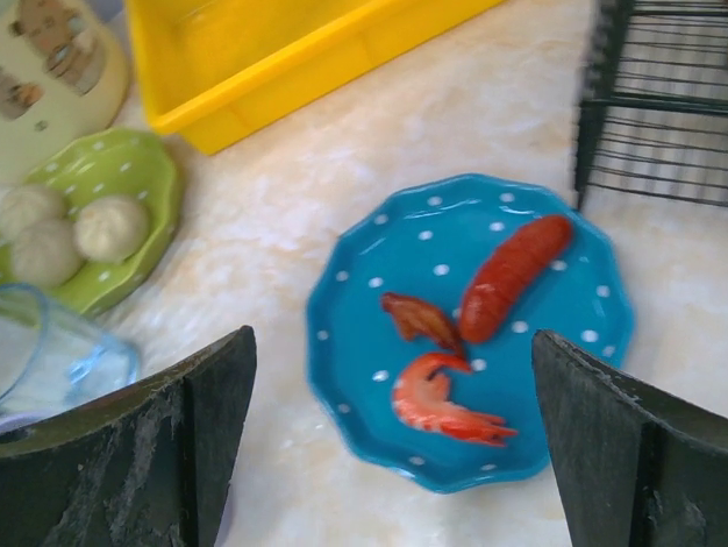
need to line the fingers up with the red sausage, which way, left or right?
Answer:
right
Could you tell me how far to the left or right the plate @ <414, 250> is from the fingers? Give it in mm.
Answer:
10 mm to the right
How close are the fingertips to the shrimp @ <428, 412>, distance-wise? Give it in mm.
Answer:
150 mm
